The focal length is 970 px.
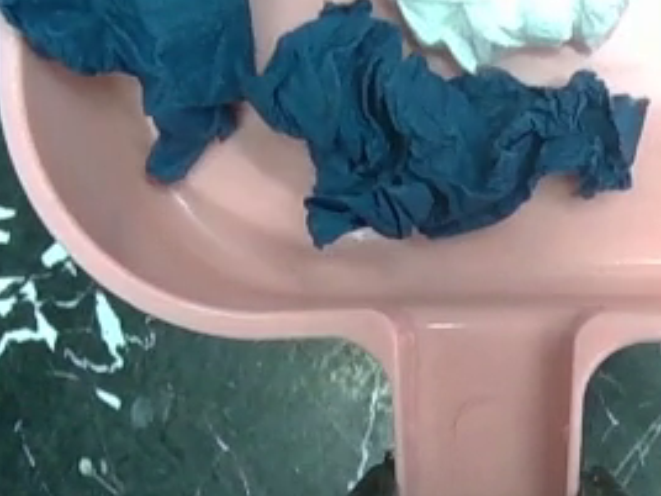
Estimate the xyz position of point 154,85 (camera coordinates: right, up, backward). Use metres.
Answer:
(-0.024, 0.023, -0.148)

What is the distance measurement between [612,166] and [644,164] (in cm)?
1.6

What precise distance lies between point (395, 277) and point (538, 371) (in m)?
0.043

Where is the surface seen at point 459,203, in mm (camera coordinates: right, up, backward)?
(19, 7, -143)

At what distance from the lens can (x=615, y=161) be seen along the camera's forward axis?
5.63 inches

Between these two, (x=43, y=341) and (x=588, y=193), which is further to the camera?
(x=43, y=341)

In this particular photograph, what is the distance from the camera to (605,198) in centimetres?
15.8

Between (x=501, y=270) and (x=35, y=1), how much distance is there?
0.261ft

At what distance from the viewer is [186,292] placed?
0.471 feet

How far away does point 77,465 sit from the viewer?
22.7 cm

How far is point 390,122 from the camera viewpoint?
140 millimetres

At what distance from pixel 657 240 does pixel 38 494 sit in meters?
0.153

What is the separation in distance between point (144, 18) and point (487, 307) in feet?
0.204

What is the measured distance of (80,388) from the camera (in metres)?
0.226

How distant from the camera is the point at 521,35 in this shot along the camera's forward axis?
14.5cm

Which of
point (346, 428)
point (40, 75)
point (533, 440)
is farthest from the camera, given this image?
point (346, 428)

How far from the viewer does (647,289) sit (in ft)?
0.507

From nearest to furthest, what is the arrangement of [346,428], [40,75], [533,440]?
[533,440] < [40,75] < [346,428]

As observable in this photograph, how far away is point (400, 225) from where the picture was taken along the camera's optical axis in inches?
5.68

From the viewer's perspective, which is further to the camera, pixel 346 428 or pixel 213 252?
pixel 346 428

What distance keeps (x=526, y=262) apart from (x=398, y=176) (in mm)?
32

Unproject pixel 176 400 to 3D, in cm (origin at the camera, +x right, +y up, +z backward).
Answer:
(-3.4, -3.4, -22.2)
